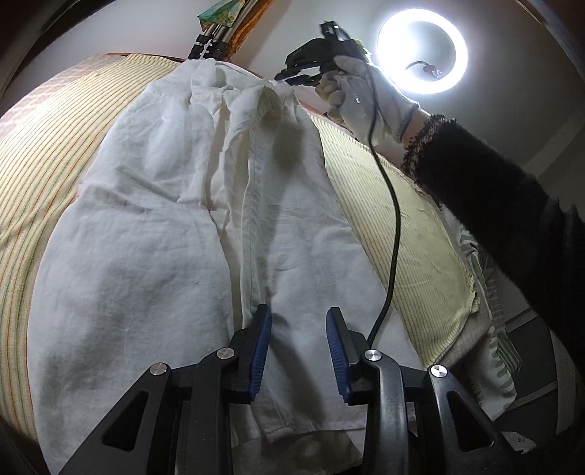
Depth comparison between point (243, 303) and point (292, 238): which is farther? Point (292, 238).
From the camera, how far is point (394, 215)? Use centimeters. 34.8cm.
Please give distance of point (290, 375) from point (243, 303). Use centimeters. 4.6cm.
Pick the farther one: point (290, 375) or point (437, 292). Point (437, 292).
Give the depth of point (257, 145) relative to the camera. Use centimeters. 18.3cm.
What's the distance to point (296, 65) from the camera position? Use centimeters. 27.5cm.
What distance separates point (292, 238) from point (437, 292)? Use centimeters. 27.4cm.
